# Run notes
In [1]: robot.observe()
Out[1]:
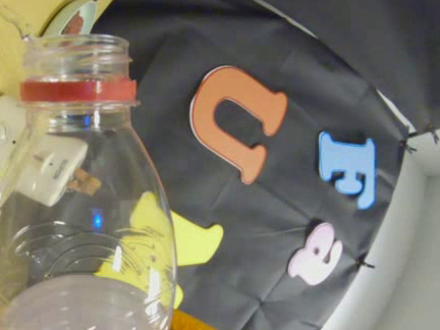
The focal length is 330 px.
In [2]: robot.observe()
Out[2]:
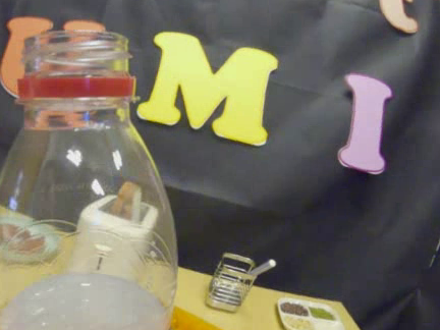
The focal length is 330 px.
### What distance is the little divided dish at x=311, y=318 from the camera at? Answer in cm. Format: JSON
{"estimate_cm": 63.8}

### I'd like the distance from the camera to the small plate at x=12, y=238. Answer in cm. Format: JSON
{"estimate_cm": 7.6}

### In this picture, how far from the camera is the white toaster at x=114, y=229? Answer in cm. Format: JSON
{"estimate_cm": 8.3}

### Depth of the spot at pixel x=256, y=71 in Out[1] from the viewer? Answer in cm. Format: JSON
{"estimate_cm": 104.2}

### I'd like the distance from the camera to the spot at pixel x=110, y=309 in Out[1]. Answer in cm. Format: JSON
{"estimate_cm": 8.4}

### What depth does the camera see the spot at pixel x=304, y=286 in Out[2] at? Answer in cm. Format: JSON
{"estimate_cm": 89.2}

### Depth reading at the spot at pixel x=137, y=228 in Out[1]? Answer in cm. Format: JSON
{"estimate_cm": 8.9}

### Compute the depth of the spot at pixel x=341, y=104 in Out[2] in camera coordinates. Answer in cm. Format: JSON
{"estimate_cm": 89.2}

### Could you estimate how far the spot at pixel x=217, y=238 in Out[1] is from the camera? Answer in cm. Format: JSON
{"estimate_cm": 96.5}

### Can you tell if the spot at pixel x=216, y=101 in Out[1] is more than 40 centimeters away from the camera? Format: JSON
{"estimate": true}

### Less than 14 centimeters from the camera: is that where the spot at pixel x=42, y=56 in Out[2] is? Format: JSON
{"estimate": true}

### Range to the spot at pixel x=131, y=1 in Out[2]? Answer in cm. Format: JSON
{"estimate_cm": 88.6}

